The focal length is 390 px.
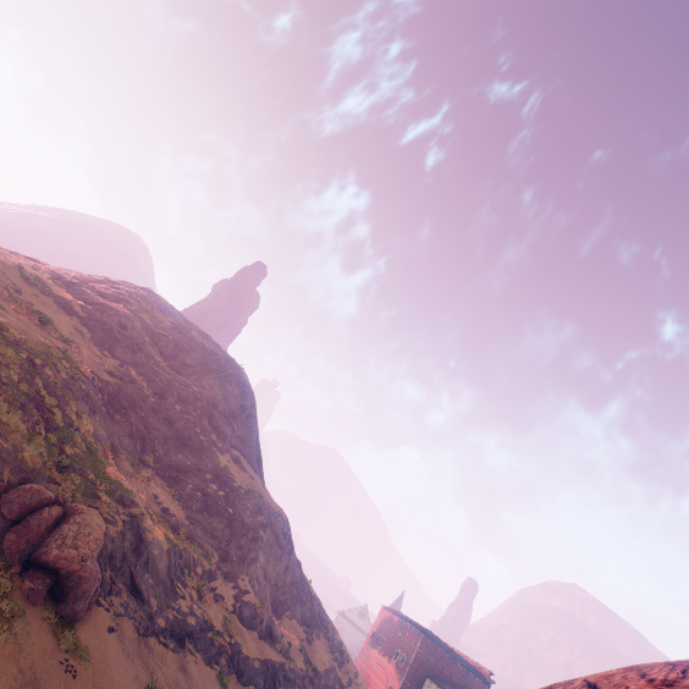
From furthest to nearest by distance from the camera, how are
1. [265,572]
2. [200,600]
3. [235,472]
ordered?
1. [235,472]
2. [265,572]
3. [200,600]

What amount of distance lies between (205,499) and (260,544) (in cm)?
748

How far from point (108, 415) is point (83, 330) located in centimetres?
1032

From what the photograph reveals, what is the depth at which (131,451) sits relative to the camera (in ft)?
102

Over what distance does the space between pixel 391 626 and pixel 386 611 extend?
164 inches

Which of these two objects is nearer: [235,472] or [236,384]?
[235,472]

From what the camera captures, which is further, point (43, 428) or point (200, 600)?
point (200, 600)

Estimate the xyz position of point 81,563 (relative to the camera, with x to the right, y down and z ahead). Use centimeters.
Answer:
(-1061, 880, 1586)

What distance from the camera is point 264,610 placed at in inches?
1312

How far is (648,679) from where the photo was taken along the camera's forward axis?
8.31 metres

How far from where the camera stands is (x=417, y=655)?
57.5 metres

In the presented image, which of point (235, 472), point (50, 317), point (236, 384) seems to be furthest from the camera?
point (236, 384)

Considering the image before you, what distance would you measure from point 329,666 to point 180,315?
5323 centimetres

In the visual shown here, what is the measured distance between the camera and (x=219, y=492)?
37018mm

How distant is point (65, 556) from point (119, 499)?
7725 millimetres

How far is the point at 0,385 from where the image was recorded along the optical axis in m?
19.2

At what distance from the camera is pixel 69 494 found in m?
19.2

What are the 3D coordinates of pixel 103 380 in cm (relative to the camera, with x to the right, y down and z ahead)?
(-1998, 295, 3196)

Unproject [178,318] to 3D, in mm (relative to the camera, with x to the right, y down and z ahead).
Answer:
(-28363, -4540, 65954)

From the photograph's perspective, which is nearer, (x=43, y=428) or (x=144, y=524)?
(x=43, y=428)

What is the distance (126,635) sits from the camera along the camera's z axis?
59.1 feet

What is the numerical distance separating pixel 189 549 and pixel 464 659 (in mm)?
60544

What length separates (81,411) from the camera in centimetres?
2588
